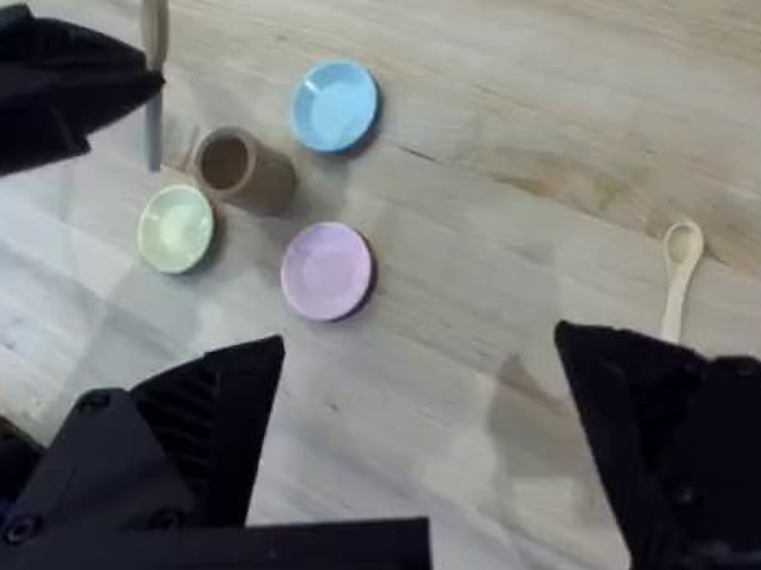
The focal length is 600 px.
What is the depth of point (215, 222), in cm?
51.9
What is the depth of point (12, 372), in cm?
58.3
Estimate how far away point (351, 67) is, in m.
0.490
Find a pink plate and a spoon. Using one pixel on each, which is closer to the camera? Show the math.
Pink plate: at (326, 267), depth: about 48.0 cm
Spoon: at (678, 279), depth: about 39.8 cm
Compare the depths: 39.8 < 48.0
Closer: spoon
